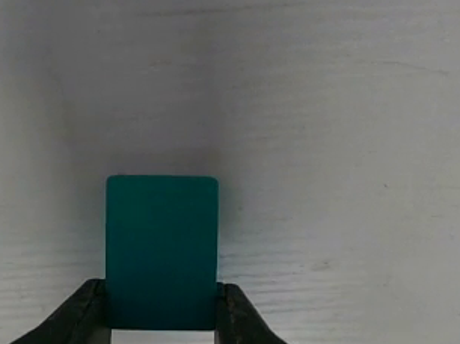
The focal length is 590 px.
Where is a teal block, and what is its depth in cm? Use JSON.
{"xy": [160, 216], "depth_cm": 12.8}
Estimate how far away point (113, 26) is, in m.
0.106
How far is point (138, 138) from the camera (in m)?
0.125
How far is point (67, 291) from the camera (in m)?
0.166
